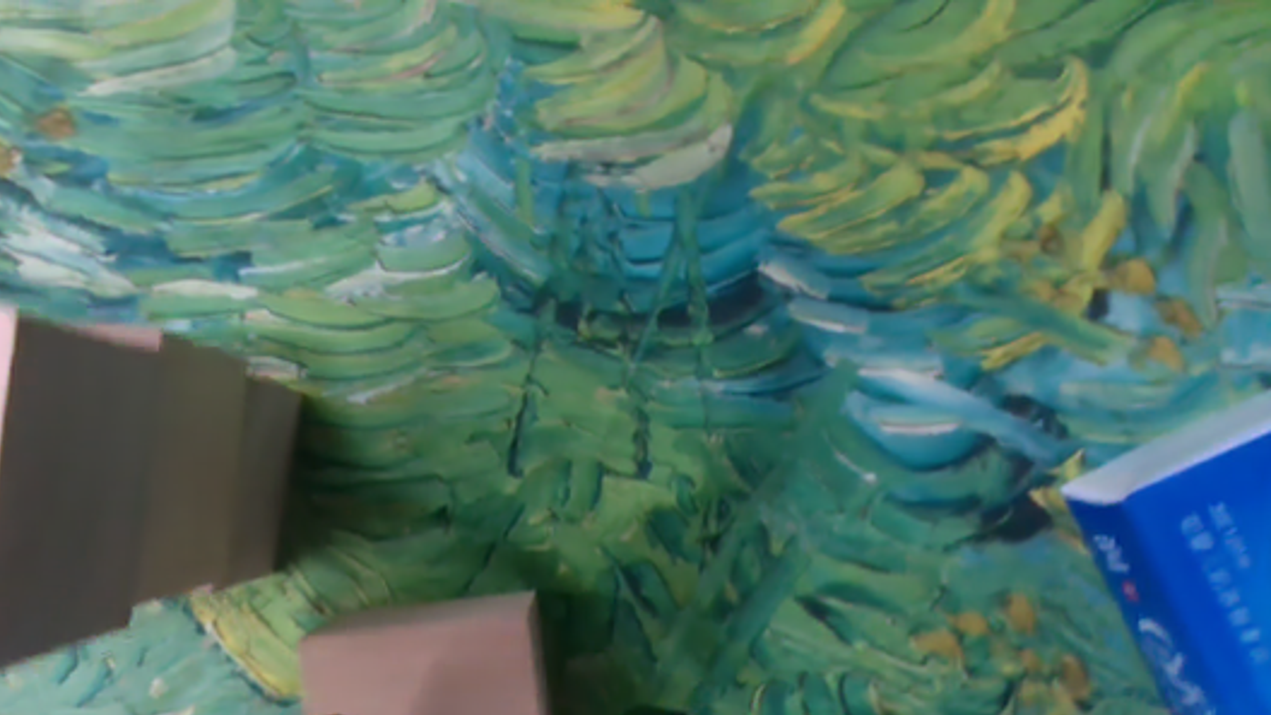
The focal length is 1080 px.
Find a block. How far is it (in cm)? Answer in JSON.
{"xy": [429, 670], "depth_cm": 27.0}
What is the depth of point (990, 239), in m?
0.322
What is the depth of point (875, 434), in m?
0.321
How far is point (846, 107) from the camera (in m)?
0.327
